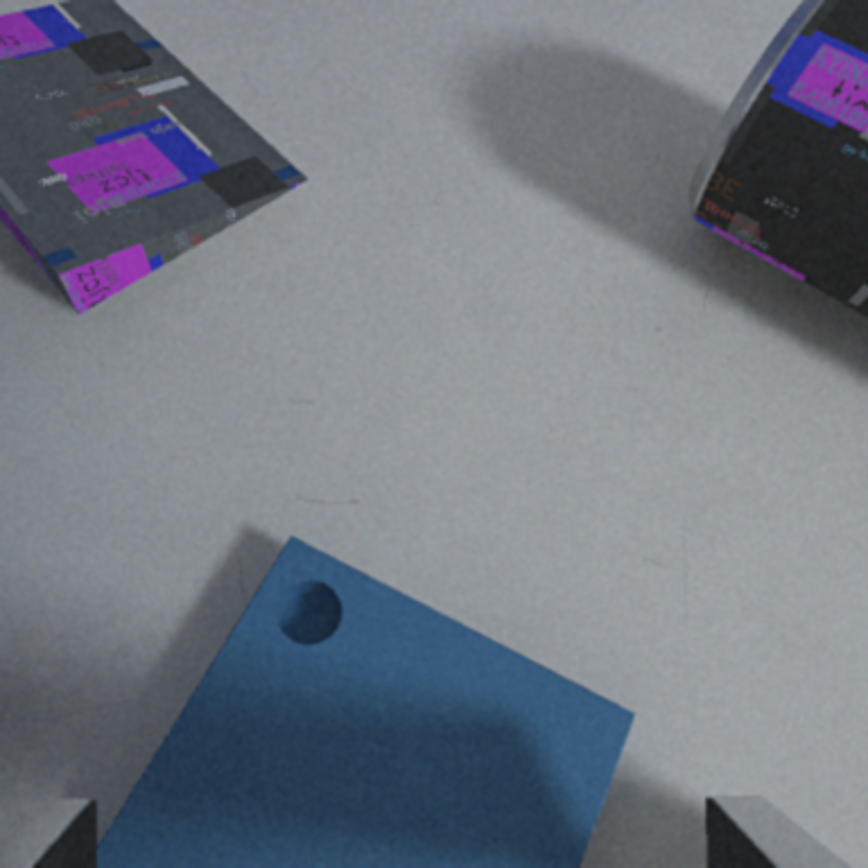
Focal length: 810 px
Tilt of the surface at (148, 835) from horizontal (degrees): 0
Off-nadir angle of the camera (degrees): 29
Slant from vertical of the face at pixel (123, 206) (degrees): 78
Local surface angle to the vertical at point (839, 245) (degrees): 1
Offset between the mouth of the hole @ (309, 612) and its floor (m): 0.01
